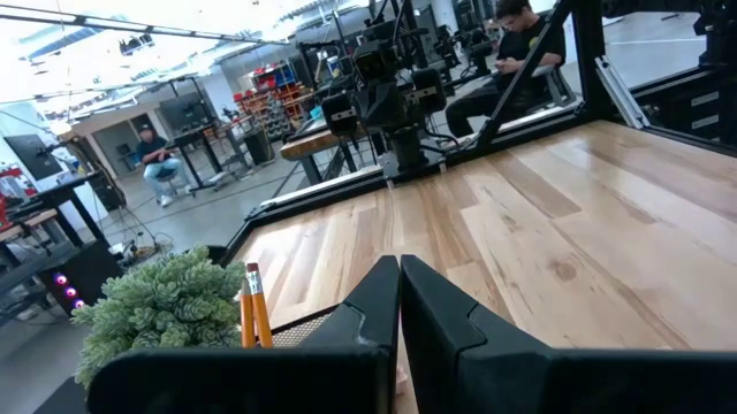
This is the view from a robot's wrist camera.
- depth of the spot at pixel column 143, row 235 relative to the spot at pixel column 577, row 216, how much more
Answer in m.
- 3.97m
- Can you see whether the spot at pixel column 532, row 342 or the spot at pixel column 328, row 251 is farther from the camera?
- the spot at pixel column 328, row 251
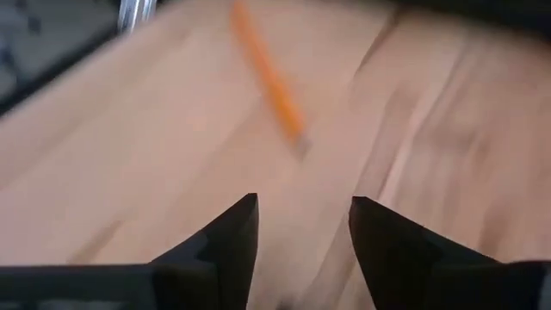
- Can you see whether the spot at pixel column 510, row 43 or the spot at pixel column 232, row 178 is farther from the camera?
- the spot at pixel column 510, row 43
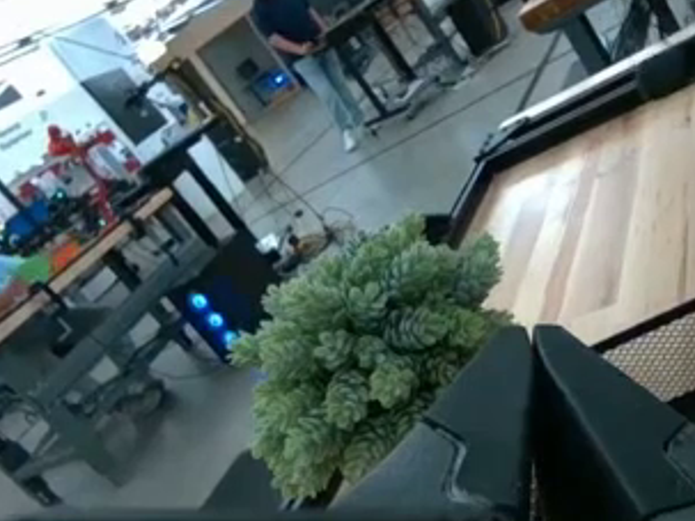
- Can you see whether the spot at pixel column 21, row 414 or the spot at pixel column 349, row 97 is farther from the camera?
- the spot at pixel column 349, row 97
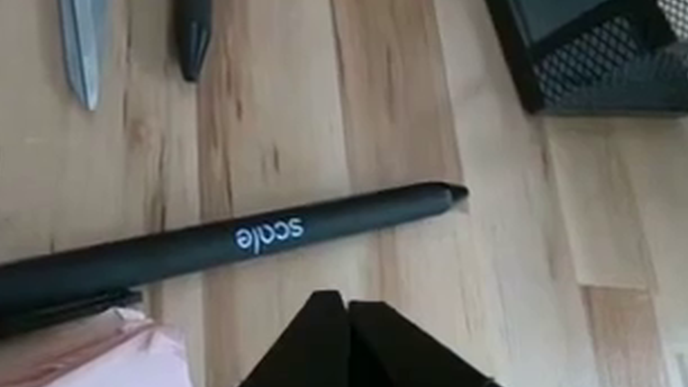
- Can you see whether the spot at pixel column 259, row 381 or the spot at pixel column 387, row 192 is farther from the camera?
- the spot at pixel column 387, row 192
